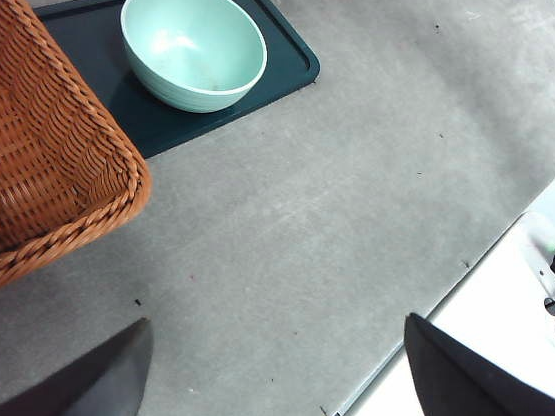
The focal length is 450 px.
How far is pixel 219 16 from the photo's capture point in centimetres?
42.1

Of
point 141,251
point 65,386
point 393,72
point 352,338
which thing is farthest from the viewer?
point 393,72

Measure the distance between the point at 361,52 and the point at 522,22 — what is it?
1.225 feet

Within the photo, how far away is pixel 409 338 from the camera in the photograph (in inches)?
4.58

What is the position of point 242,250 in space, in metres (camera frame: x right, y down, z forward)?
(-0.029, 0.035, 0.371)

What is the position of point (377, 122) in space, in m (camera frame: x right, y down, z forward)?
(0.111, -0.095, 0.505)

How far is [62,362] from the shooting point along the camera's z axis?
28.8cm

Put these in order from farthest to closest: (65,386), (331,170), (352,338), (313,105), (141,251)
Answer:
(313,105), (331,170), (352,338), (141,251), (65,386)

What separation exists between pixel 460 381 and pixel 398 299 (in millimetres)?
330

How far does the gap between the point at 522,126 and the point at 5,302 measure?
0.616 meters

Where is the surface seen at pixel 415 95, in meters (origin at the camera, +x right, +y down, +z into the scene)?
(0.166, -0.136, 0.552)

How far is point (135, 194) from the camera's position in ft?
0.958

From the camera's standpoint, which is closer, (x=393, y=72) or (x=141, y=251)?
(x=141, y=251)

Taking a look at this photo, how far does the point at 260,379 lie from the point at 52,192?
0.201m

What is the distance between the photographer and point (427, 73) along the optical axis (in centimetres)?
58.2

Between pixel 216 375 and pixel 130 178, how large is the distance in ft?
0.489

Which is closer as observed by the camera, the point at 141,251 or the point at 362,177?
the point at 141,251

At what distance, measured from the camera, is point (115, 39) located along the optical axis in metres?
0.420

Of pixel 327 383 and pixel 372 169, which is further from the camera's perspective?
pixel 372 169

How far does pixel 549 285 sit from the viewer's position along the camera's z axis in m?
0.490

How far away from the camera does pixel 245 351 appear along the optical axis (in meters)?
0.334

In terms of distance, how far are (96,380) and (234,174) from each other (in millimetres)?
318

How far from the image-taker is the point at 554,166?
0.596 m
